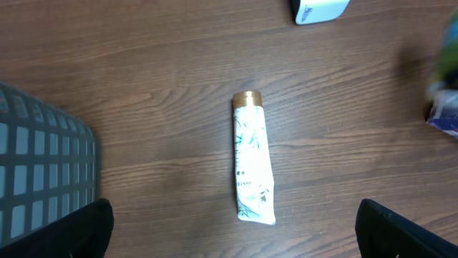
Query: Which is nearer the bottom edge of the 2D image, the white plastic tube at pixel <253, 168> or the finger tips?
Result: the finger tips
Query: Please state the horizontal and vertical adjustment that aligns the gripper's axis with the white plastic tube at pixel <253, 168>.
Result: right 3.6 centimetres, then down 13.6 centimetres
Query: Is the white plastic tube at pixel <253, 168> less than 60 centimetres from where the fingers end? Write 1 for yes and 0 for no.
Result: 1
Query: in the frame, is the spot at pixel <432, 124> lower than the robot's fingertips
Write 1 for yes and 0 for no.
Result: 0
